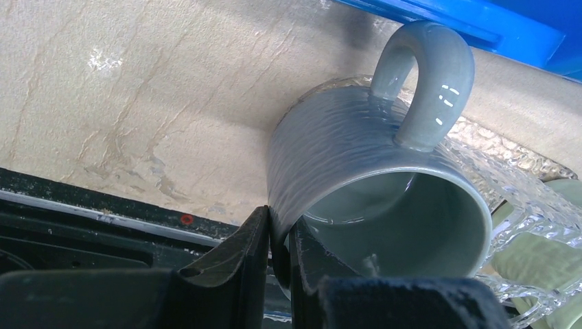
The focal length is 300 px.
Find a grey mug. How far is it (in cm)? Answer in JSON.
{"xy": [364, 175], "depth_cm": 10.1}
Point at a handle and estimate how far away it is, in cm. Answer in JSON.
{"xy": [425, 41], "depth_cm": 10.1}
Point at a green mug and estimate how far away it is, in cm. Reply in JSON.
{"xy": [538, 262], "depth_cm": 20.2}
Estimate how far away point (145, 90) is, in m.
0.166
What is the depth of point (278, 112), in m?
0.184
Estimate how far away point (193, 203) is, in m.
0.214
